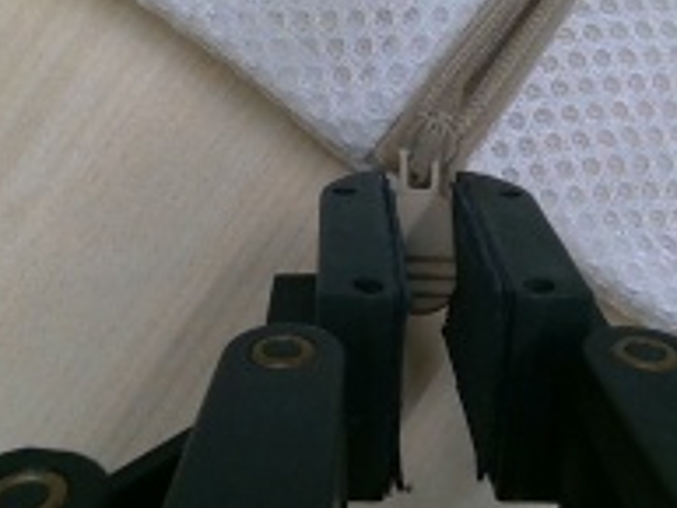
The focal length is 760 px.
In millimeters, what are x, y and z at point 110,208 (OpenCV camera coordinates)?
(-36, -7, 121)

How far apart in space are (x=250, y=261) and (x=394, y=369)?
0.05 meters

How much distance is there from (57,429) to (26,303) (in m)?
0.02

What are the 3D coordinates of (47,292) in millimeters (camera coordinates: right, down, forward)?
(-45, 6, 119)

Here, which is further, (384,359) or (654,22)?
(654,22)

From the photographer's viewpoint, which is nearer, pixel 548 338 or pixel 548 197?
pixel 548 338

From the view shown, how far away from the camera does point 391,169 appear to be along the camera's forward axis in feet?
0.36

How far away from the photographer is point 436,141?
11.0 centimetres

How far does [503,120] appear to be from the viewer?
0.12 m

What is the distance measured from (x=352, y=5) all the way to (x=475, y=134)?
33 millimetres

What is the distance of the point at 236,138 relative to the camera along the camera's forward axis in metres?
0.12

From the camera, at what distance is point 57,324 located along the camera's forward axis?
0.388ft

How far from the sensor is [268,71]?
124 millimetres

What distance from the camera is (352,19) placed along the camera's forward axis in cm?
12.5

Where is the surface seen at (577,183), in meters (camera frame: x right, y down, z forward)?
(0.037, -0.011, 0.117)

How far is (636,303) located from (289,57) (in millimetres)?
66

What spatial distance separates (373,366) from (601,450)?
0.02 m

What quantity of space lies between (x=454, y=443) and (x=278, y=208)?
45 mm

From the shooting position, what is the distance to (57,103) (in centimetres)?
12.4

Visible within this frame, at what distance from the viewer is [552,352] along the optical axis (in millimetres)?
77

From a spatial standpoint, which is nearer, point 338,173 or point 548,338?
point 548,338
